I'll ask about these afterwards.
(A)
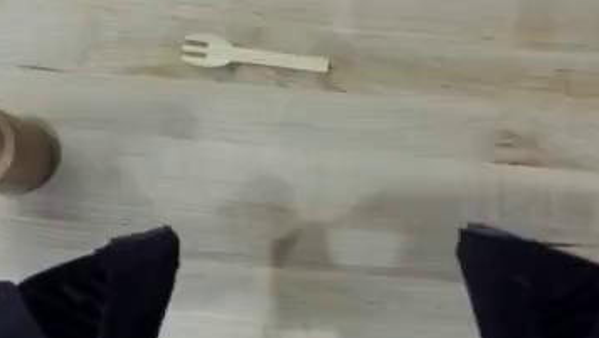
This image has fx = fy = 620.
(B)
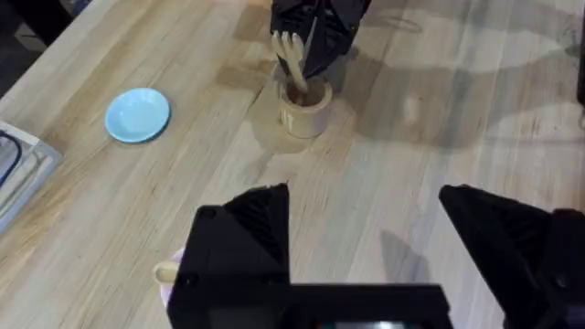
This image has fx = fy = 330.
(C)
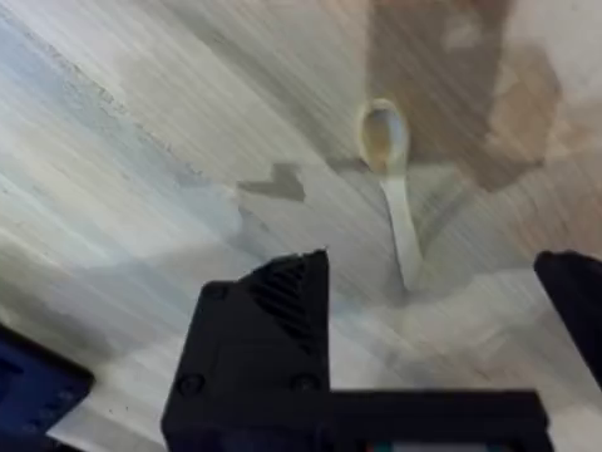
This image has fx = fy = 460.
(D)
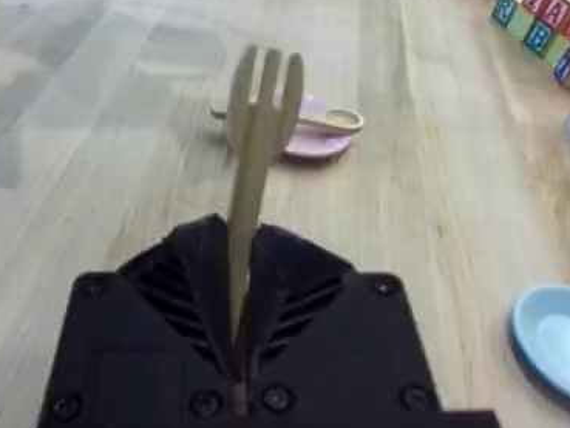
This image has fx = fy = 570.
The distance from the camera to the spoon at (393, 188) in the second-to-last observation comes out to 22.6cm.
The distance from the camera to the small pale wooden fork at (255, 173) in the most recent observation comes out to 18.5cm.
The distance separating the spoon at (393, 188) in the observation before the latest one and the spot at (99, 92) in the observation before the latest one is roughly 13.9cm.
